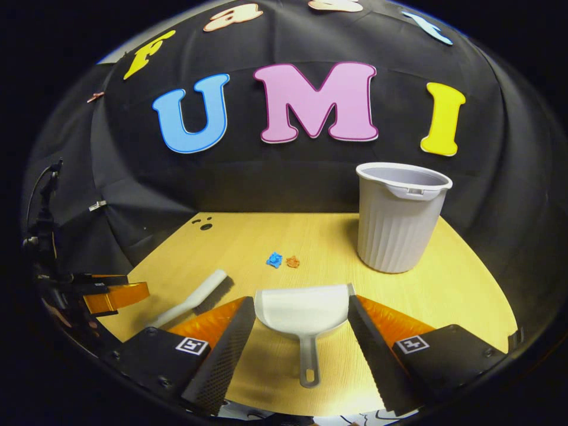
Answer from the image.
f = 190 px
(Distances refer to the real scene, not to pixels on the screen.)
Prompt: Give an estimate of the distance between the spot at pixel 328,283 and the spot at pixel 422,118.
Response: 648 mm

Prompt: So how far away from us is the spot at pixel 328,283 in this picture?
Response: 407 mm

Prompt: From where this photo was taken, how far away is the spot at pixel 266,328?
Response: 309 mm

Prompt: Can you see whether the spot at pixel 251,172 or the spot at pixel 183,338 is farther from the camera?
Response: the spot at pixel 251,172

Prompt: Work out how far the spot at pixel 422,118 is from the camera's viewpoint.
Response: 421 mm

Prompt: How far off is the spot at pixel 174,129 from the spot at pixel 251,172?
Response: 384 mm

